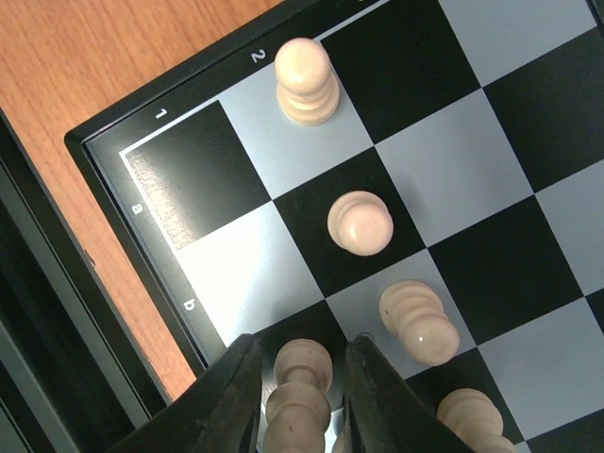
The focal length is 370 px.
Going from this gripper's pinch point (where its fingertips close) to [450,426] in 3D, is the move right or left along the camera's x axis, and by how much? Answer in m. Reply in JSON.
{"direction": "right", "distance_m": 0.039}

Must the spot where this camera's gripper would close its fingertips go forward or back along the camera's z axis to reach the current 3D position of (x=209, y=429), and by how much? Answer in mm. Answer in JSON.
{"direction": "back", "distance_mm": 42}

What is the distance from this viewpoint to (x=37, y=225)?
15.2cm

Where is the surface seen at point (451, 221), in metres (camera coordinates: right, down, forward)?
(0.041, -0.001, 0.100)

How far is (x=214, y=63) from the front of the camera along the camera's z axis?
101 millimetres

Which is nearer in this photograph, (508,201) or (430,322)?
(430,322)

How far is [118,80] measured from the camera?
4.71 inches

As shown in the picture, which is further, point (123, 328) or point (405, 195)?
point (123, 328)

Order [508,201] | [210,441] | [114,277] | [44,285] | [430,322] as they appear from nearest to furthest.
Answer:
[210,441], [430,322], [508,201], [114,277], [44,285]

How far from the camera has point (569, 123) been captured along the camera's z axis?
96 mm

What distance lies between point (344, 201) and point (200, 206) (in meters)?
0.041

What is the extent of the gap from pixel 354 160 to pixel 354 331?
0.158 ft

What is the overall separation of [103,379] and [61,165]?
92 millimetres

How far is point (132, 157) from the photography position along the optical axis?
0.345 ft

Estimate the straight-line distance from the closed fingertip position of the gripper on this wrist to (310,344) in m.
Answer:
0.008

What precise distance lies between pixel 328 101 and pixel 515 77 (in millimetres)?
50

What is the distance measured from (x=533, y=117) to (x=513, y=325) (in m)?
0.056

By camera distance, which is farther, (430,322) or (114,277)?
(114,277)

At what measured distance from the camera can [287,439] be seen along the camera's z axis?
0.071 meters

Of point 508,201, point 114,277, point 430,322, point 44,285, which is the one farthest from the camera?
point 44,285

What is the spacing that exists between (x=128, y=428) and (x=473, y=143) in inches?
6.77

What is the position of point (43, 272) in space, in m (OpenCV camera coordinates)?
(-0.108, 0.019, 0.153)

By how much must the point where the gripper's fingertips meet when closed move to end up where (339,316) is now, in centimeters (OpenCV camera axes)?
(0.9, -0.8, 1.0)

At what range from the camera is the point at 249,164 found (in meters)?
0.103

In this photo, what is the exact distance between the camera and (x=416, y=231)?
0.332 ft

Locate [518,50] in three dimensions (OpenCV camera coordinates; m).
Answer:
(0.056, -0.046, 0.095)

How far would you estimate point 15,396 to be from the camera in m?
0.139
